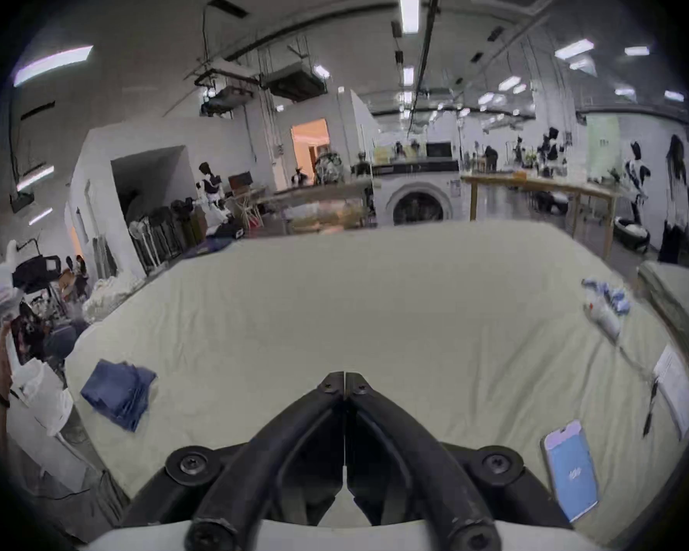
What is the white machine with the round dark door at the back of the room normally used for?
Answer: It is normally used for washing clothes and other laundry.
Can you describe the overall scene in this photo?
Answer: A black gripper points out over a big surface covered in pale cloth, with a few items lying near its edges. Behind it is a cluttered, workshop-like room with tables, dark humanoid-looking figures and assorted equipment. Bright lights and dark pipes or rails run along the ceiling.
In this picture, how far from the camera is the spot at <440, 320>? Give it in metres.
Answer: The spot at <440, 320> appears at a camera distance of 0.41 metres.
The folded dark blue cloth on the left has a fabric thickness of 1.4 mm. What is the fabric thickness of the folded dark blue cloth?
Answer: The folded dark blue cloth has a fabric thickness of 1.4 mm.
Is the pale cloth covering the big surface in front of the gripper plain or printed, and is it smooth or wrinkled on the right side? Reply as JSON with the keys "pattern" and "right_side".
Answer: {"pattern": "plain", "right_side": "wrinkled"}
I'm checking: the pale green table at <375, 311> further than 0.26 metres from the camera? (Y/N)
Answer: Y.
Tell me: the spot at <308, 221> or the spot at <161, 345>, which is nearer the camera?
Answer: The spot at <308, 221> and the spot at <161, 345> differ in depth, and the closer of them is the spot at <161, 345>.
